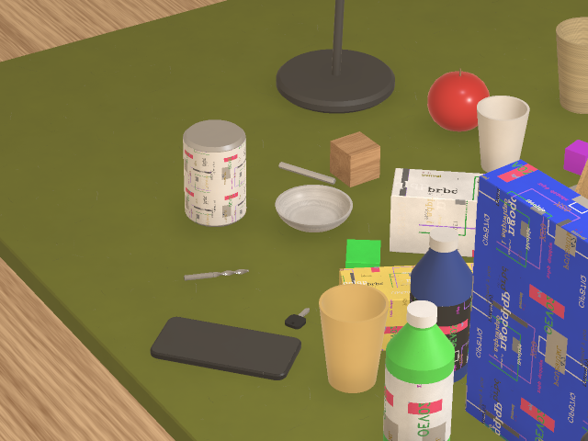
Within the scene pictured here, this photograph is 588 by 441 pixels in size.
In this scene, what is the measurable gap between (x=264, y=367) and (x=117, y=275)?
258 millimetres

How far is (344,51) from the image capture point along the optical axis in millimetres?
2837

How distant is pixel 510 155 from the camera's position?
8.456 ft

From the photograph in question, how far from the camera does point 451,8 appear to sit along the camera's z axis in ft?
9.816

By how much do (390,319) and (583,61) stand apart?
0.592 m

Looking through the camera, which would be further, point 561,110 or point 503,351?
point 561,110

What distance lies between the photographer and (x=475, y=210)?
2399 millimetres

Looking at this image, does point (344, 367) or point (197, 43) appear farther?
point (197, 43)

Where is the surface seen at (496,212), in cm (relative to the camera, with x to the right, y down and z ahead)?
(19.7, -0.8, 202.7)

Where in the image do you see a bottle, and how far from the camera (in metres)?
(419, 378), 2.053 metres

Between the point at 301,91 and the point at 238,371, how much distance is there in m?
0.610

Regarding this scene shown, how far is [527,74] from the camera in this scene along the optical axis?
9.254 ft

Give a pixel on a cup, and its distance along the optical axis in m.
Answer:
(353, 334), 2.157 m

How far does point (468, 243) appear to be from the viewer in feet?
7.952

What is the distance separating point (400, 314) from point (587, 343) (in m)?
0.319

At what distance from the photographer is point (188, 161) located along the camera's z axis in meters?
2.453

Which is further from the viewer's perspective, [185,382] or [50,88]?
[50,88]

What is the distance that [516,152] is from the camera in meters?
2.580

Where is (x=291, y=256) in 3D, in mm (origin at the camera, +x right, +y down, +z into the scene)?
(-3, 42, 2434)
